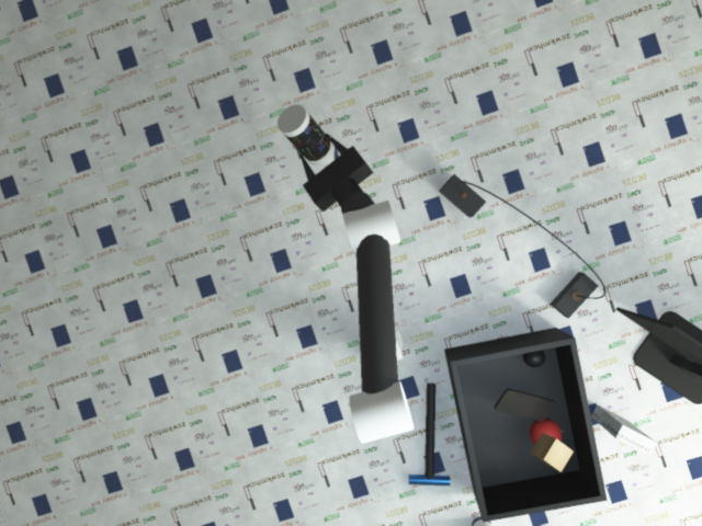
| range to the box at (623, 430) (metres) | 1.5 |
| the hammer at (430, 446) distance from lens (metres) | 1.7 |
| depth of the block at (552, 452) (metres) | 1.5 |
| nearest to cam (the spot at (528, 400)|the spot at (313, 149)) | spot at (313, 149) |
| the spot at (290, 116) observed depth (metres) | 1.3 |
